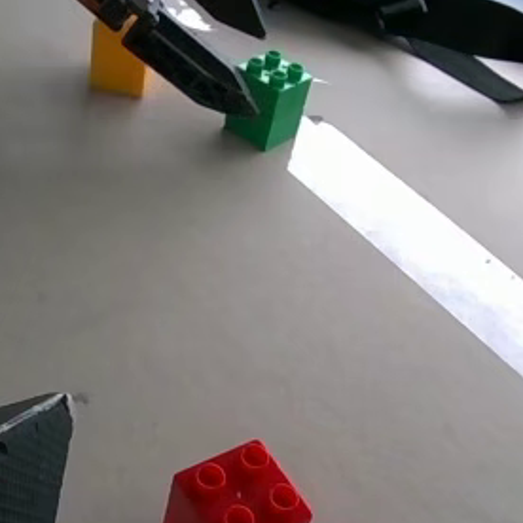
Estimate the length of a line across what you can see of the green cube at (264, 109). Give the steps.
True span ≈ 4.8 cm
Edges: (254, 146), (280, 55)
Span in the image = √((280 − 254)² + (146 − 55)²) = 95 px
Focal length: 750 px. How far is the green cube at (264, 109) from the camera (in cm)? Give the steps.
Distance = focal length × true span / span in the image = 750 × 4.8 / 95 = 37.9 cm
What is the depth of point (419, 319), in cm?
32.5
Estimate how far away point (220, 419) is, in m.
0.261
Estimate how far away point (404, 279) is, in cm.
34.3
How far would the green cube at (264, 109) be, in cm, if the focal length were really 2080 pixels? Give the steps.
Distance = focal length × true span / span in the image = 2080 × 4.8 / 95 = 105.1 cm
